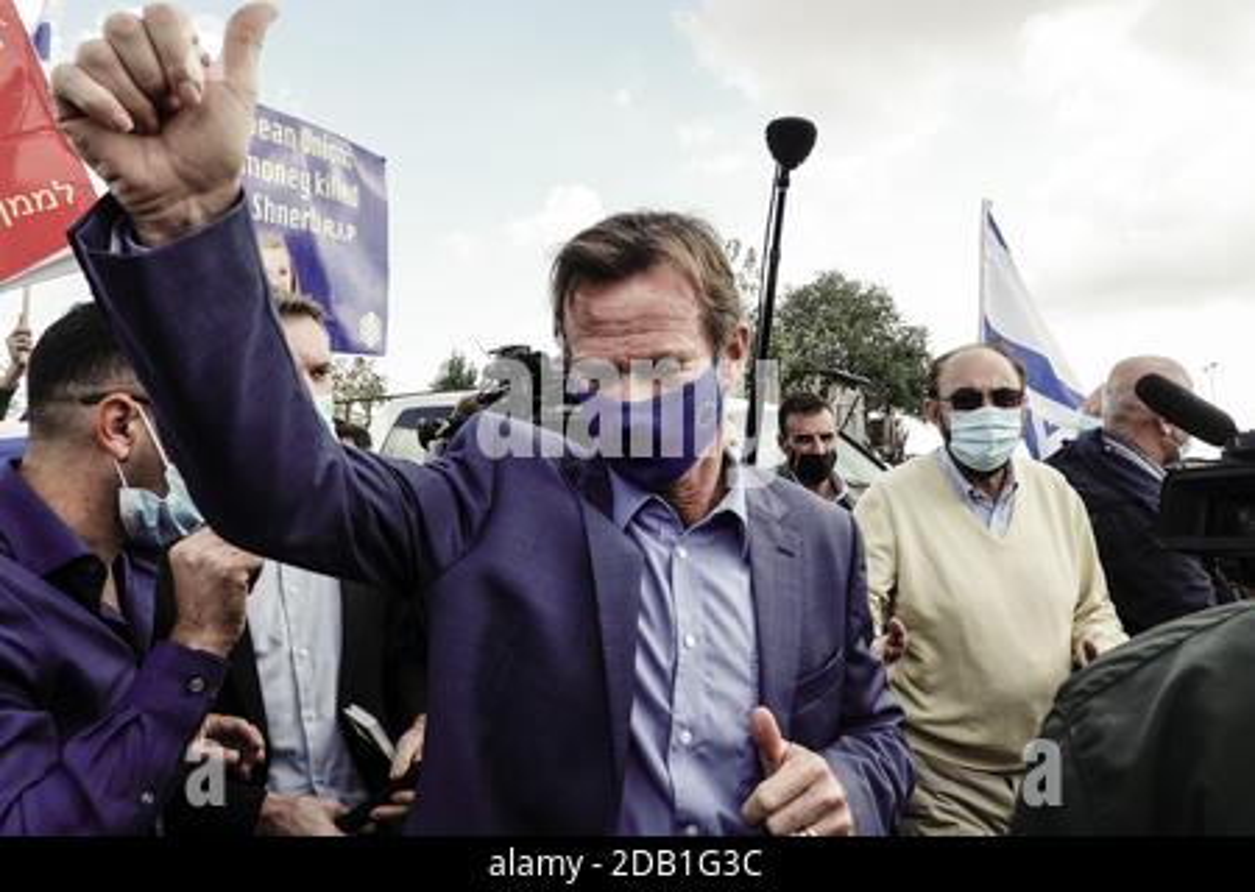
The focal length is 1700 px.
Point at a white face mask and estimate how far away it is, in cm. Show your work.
Position in the image: (985, 439)
Opposite edges: (952, 450), (1022, 425)
Span in pixels = √((1022 − 952)² + (450 − 425)²) = 74 px
True span ≈ 13.0 cm
Depth = focal length × true span ÷ span in pixels = 1700 × 13.0 ÷ 74 = 298.6 cm
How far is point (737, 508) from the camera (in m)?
1.911
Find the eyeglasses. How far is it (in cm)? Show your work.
Position in the image: (985, 397)
Opposite edges: (941, 400), (1022, 397)
Span in pixels = √((1022 − 941)² + (400 − 397)²) = 81 px
True span ≈ 14.7 cm
Depth = focal length × true span ÷ span in pixels = 1700 × 14.7 ÷ 81 = 308.5 cm
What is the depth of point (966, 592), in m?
2.720
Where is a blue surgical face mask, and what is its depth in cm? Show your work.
Position in the image: (656, 430)
Opposite edges: (598, 447), (720, 413)
Span in pixels = √((720 − 598)² + (447 − 413)²) = 127 px
True span ≈ 14.0 cm
Depth = focal length × true span ÷ span in pixels = 1700 × 14.0 ÷ 127 = 187.4 cm
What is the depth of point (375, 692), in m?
2.305
